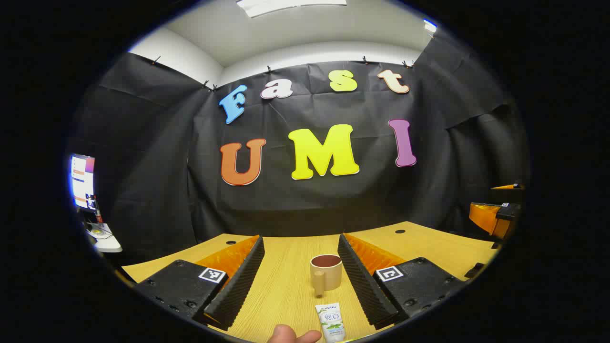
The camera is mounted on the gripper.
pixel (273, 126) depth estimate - 79.2 centimetres
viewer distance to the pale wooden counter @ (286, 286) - 26.4 centimetres
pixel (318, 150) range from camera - 73.0 centimetres
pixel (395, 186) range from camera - 67.7 centimetres
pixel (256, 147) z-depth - 77.8 centimetres
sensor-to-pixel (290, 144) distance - 75.5 centimetres
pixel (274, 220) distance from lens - 70.2 centimetres
